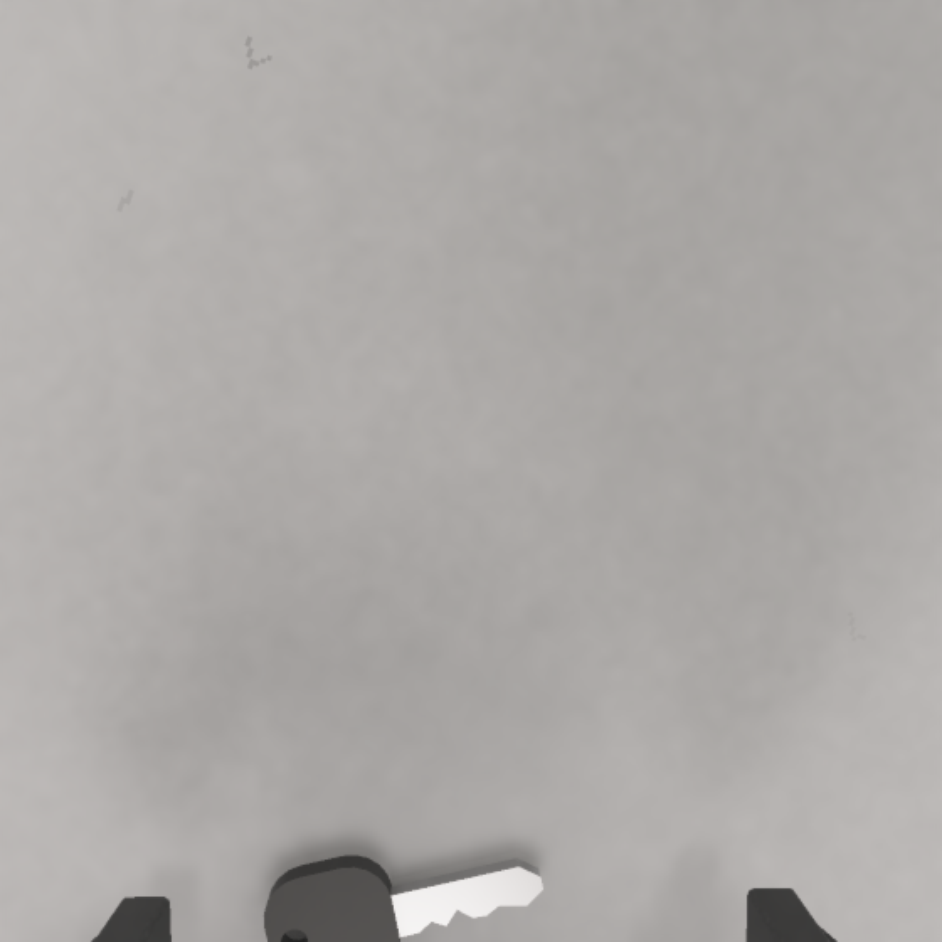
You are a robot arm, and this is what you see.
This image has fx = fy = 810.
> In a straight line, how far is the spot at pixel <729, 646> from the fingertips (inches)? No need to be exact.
2 inches
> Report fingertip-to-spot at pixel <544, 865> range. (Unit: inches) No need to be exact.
1 inch
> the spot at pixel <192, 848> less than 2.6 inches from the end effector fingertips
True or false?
True
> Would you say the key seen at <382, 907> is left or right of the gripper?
Left
